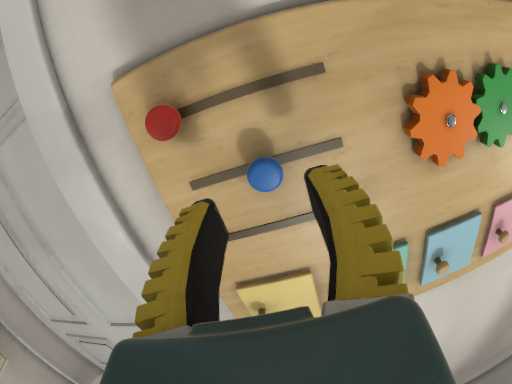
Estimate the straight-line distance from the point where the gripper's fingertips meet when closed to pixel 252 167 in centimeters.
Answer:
4.3

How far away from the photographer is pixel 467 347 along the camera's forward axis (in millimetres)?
462

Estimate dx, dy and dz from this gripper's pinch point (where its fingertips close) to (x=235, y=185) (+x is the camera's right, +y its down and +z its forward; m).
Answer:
(-0.022, -0.015, 0.069)

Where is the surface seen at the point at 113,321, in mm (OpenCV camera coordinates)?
(-411, 373, 577)

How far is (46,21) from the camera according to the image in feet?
0.484

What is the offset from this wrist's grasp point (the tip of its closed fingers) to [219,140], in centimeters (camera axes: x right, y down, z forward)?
(-3.3, -5.0, 5.2)

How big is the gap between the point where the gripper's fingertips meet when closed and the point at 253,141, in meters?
0.071

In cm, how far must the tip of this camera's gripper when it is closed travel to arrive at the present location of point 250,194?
7.4

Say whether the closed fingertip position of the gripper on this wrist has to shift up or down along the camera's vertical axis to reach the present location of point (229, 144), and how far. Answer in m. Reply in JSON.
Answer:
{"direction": "up", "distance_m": 0.047}

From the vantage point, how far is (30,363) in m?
0.555

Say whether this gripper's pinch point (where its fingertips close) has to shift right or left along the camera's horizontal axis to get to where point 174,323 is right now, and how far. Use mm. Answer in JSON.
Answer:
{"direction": "left", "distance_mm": 30}

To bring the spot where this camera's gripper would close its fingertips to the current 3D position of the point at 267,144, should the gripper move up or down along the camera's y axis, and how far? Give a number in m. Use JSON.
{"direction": "up", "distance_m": 0.047}

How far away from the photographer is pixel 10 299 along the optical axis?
1.836 feet

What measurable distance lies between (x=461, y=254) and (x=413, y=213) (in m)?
0.118

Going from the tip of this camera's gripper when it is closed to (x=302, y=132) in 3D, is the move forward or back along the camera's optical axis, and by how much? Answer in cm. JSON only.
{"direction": "forward", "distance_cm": 4.7}

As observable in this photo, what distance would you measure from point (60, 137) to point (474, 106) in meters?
0.388

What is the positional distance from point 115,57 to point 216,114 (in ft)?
0.362

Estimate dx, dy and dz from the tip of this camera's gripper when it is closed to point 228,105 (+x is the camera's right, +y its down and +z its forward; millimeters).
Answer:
(-25, -74, 39)

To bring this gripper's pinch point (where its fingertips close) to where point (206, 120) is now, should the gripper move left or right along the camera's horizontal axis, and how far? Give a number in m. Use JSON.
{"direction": "left", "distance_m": 0.042}

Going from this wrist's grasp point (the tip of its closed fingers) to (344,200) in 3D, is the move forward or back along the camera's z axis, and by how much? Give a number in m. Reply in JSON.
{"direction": "back", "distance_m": 0.045}
